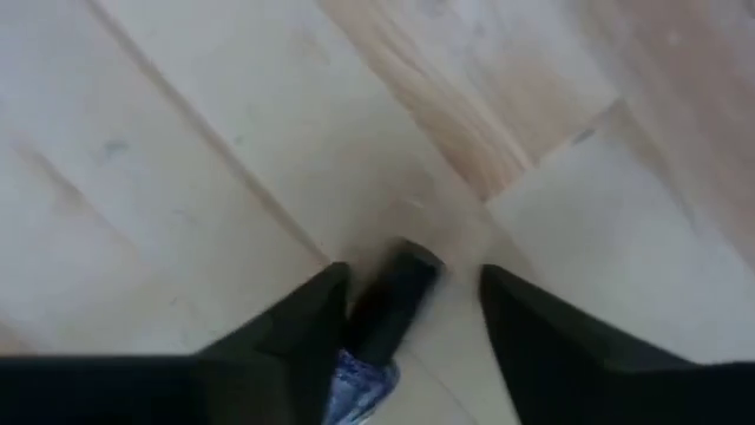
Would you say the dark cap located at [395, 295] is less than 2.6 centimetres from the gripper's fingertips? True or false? True.
